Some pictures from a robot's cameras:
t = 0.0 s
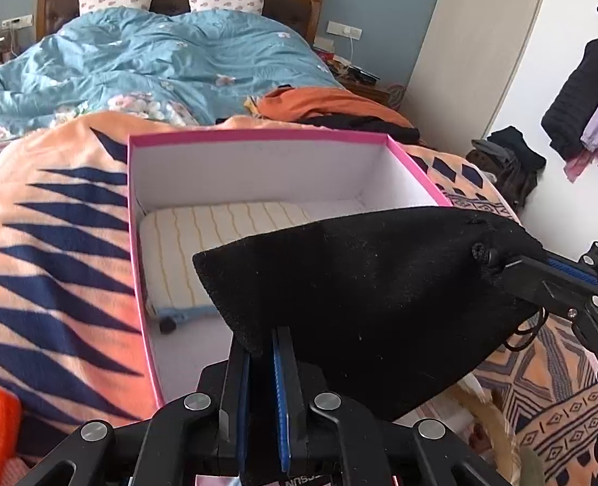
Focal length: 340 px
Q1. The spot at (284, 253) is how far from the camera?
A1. Approximately 5.0 inches.

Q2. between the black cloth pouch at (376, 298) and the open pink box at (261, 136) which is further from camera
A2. I'd go with the open pink box.

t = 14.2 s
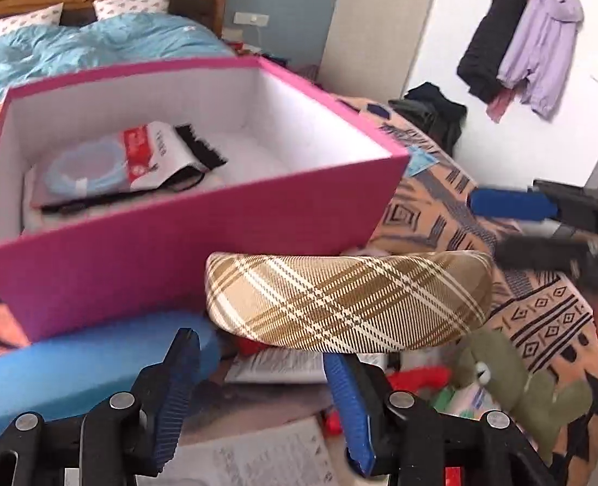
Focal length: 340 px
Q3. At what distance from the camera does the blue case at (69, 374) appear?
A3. I'd say 4.9 inches.

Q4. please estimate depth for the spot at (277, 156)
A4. Close to 15.6 inches.

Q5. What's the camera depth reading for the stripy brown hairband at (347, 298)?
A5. Estimated at 3.6 inches.

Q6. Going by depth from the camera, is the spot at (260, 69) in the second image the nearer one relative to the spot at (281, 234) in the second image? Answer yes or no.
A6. no

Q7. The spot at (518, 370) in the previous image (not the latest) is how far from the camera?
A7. Looks like 13.0 inches.

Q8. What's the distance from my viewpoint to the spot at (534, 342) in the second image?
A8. 11.4 inches, roughly.

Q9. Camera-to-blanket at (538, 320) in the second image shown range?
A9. Looks like 12.5 inches.

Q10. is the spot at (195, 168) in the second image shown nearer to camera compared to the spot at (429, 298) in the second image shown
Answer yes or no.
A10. no

